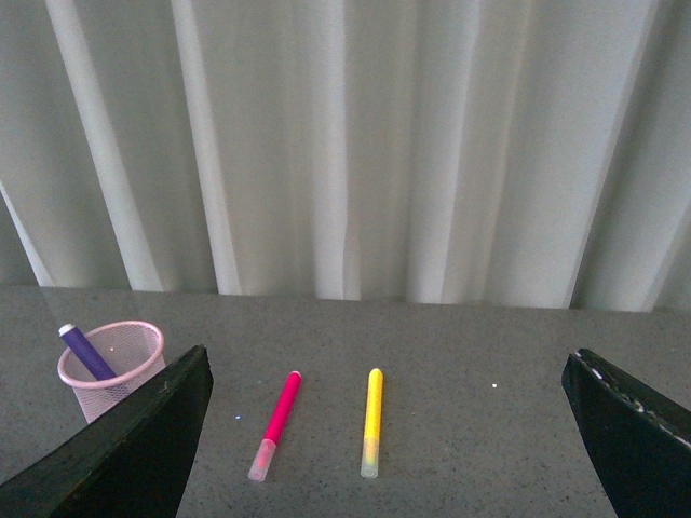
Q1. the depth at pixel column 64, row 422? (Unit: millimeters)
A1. Pixel column 64, row 422 sits about 454 millimeters away.

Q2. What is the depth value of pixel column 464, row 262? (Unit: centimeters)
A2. Maybe 63.5 centimeters.

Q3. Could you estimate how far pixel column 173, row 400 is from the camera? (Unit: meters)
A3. Its depth is about 0.081 meters.

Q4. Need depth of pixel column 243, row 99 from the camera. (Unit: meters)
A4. Around 0.538 meters.

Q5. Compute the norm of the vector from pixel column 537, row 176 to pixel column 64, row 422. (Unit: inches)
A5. About 24.8 inches apart.

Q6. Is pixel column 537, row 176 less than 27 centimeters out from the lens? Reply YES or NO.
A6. NO

